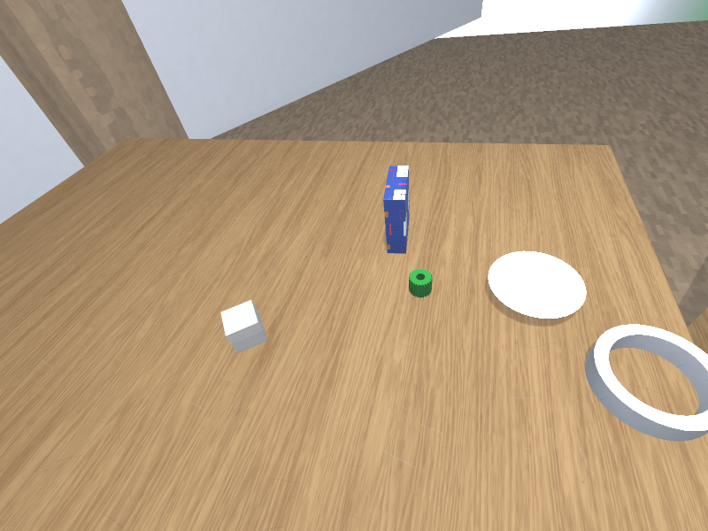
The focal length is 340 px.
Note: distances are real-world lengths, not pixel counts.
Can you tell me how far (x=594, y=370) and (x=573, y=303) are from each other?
0.263 feet

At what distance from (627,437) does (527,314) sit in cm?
12.8

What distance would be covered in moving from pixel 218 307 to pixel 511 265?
0.378 metres

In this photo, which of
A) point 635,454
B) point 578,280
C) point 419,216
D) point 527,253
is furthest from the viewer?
point 419,216

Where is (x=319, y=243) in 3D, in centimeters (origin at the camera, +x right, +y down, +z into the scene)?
(-5.1, -3.2, 51.4)

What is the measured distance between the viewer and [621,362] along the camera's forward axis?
0.337m

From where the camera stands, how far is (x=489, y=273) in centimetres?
40.8

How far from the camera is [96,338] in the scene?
1.444ft

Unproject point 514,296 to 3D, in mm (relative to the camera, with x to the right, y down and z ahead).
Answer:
(187, 36, 401)

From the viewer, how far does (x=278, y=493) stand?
295 millimetres

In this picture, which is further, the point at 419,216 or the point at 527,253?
the point at 419,216

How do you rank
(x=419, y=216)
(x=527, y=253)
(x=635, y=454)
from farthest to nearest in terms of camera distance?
(x=419, y=216)
(x=527, y=253)
(x=635, y=454)

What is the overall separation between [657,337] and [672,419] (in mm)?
80

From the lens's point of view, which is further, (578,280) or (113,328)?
(113,328)

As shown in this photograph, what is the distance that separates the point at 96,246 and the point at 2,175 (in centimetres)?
228.5

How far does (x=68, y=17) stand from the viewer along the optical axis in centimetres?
180.3

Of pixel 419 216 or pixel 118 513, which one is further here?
pixel 419 216

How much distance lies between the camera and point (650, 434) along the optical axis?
0.290 metres

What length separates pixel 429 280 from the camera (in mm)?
407

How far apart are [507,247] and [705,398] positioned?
237 mm

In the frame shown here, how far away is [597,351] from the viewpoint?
0.322 metres

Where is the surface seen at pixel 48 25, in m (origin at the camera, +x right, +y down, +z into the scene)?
(-1.526, -1.199, 1.722)

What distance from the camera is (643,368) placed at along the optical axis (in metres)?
0.330
